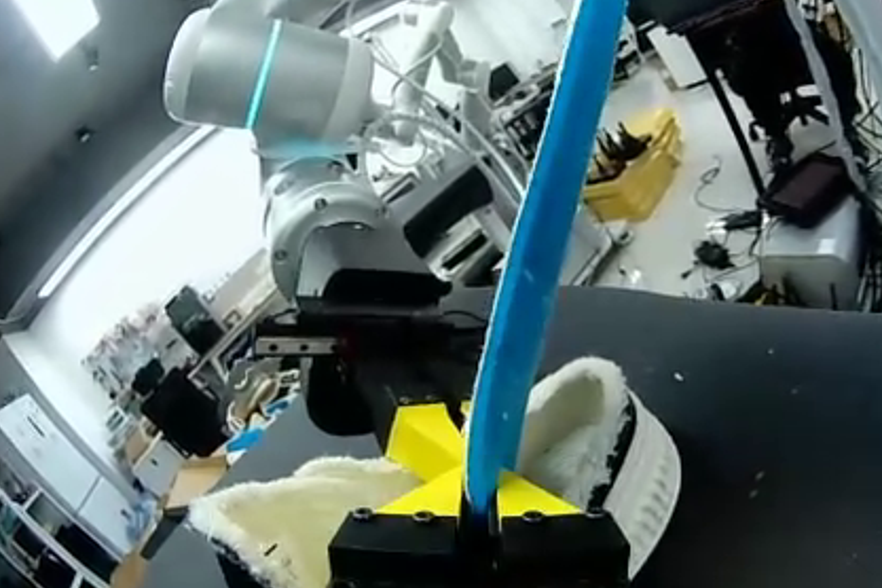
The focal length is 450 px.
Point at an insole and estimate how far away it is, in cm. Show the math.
Pixel: (546, 214)
Edges: (512, 231), (568, 245)
Size in the image = sqrt((568 - 512)**2 + (245 - 231)**2) = 58 px
True size ~ 1.1 cm
Distance from the camera = focal length * true size / size in the image = 450 * 1.1 / 58 = 8.5 cm
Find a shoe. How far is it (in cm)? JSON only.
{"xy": [616, 447], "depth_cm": 14.8}
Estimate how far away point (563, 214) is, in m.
0.080
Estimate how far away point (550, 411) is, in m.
0.181
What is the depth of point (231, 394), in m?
1.360
